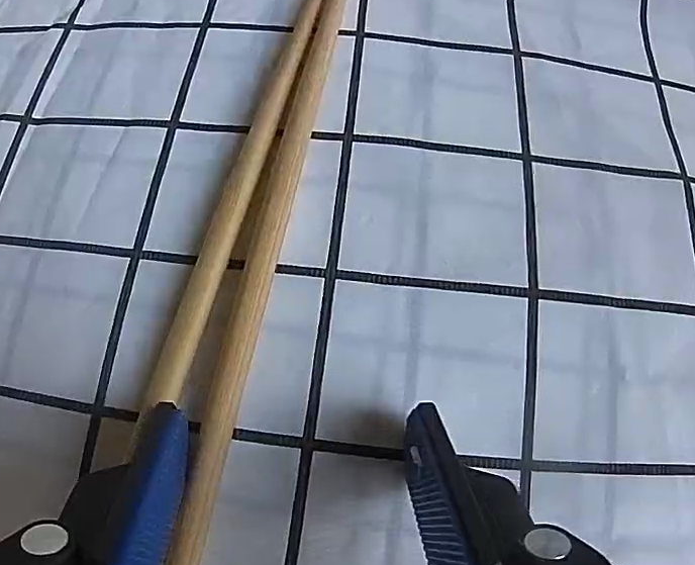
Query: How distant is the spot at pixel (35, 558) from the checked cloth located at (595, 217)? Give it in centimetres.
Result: Straight line: 14.2 cm.
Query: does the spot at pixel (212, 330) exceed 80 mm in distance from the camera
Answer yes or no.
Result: Yes.
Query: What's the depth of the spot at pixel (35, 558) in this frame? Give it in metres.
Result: It's roughly 0.068 m from the lens.
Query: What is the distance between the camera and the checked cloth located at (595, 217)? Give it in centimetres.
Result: Depth: 14.9 cm.
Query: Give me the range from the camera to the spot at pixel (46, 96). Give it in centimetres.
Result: 16.4 cm.
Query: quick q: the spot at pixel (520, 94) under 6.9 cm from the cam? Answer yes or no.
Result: No.
